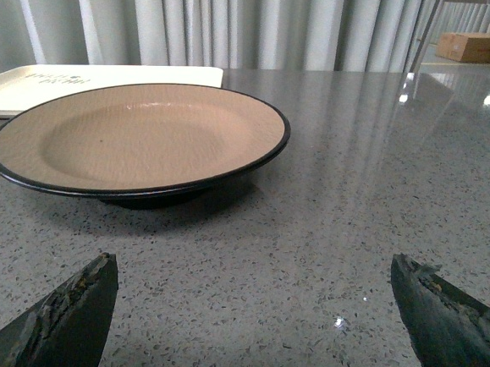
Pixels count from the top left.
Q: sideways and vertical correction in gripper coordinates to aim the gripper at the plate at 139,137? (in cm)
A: Shift 8.4 cm left and 4.6 cm down.
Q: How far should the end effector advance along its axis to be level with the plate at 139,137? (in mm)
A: 220 mm forward.
